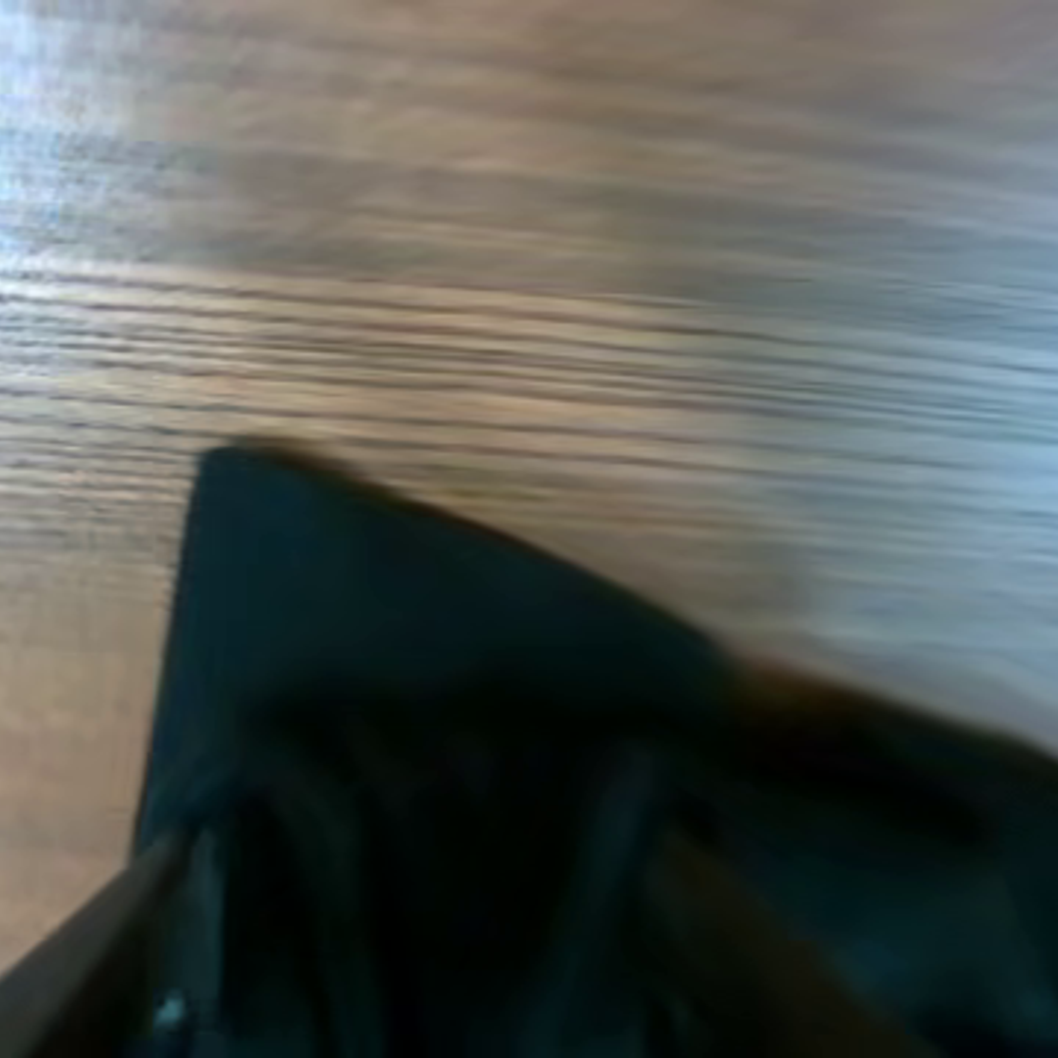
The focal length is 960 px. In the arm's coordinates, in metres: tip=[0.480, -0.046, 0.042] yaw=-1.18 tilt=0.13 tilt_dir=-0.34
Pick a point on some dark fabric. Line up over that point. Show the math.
Dark fabric: pixel (515, 839)
Where the gripper would land: (403, 651)
Gap right in the picture ≈ 0.017 m
Gap up in the picture ≈ -0.034 m
Picture right, in the arm's axes = (cos(yaw), sin(yaw)) = (cos(-1.18), sin(-1.18)) = (0.381, -0.925)
Picture up, in the arm's axes = (-sin(yaw), cos(yaw)) = (0.925, 0.381)
Move = gap right * picture right + gap up * picture up = 0.017 * (0.381, -0.925) + (-0.034) * (0.925, 0.381) = (-0.025, -0.029) m
New position = tip + move = (0.480, -0.046) + (-0.025, -0.029) = (0.455, -0.075) m
Length of the move = sqrt((-0.025)^2 + (-0.029)^2) = 0.038 m
Lined up already (within 0.02 m)? 0.038 >= 0.02, so no
